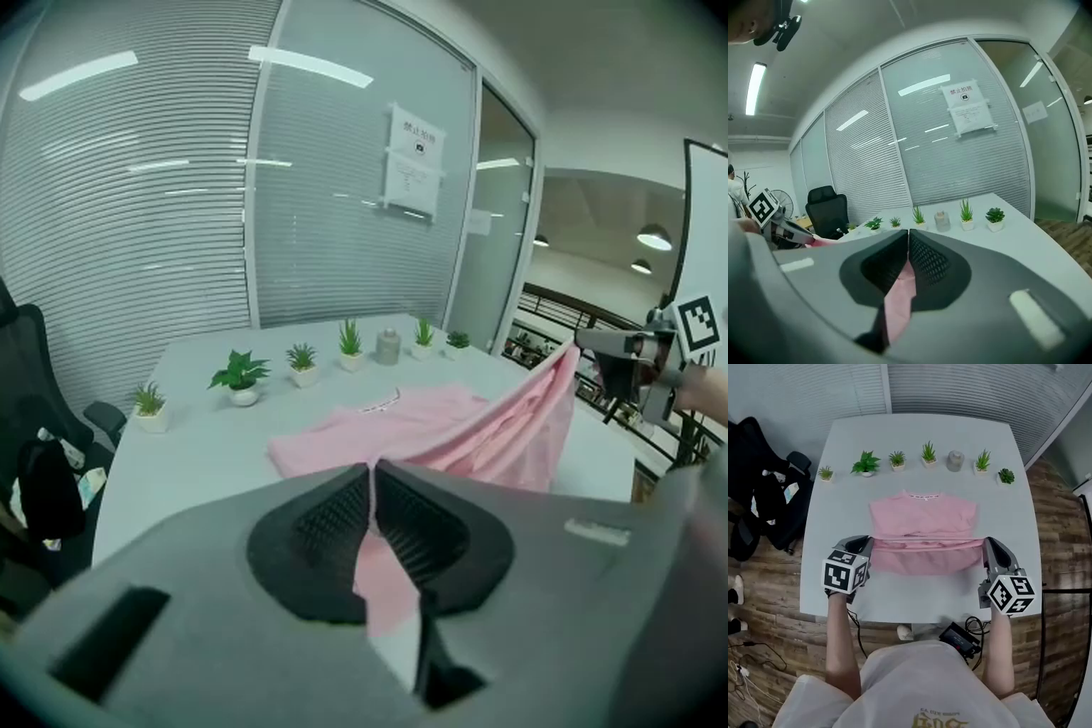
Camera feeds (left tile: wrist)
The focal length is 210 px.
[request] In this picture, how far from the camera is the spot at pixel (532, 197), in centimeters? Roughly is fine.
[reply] 126 cm
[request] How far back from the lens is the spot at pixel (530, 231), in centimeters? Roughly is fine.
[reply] 140 cm
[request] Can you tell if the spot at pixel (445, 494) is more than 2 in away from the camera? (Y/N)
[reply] Y
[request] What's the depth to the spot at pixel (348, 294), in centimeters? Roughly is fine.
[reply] 93 cm
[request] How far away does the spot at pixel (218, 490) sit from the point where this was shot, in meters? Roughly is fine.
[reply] 0.24 m
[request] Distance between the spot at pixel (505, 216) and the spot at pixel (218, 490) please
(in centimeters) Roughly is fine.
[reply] 226 cm
